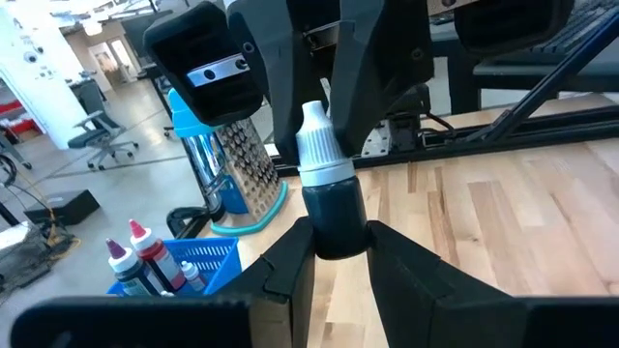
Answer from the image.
the surface at 68,77 depth estimate (meters):
4.80
depth of the small bottle at 329,197 (meters):
0.09
viewer distance to the surface at 339,320 (meters):
0.33
